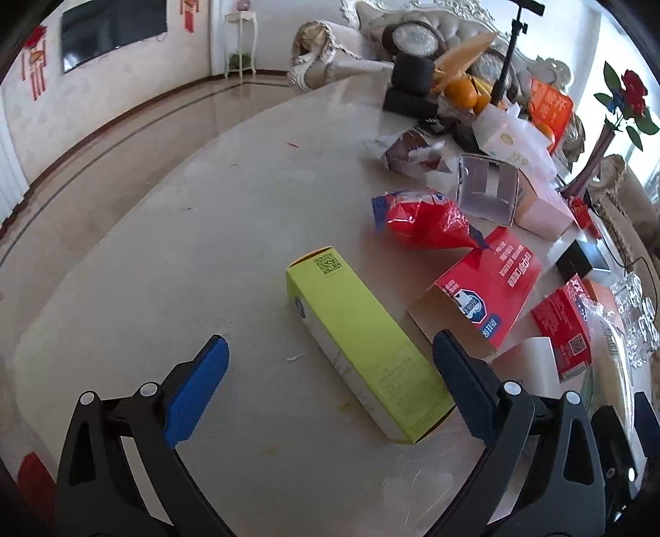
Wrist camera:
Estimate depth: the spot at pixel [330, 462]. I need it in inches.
3.7 inches
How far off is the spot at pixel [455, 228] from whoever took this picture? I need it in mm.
136 millimeters
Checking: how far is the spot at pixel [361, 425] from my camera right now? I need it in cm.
10.6 centimeters
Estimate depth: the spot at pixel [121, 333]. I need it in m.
0.114 meters
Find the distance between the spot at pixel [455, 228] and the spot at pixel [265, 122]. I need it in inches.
11.2 inches
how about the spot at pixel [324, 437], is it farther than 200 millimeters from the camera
Nope
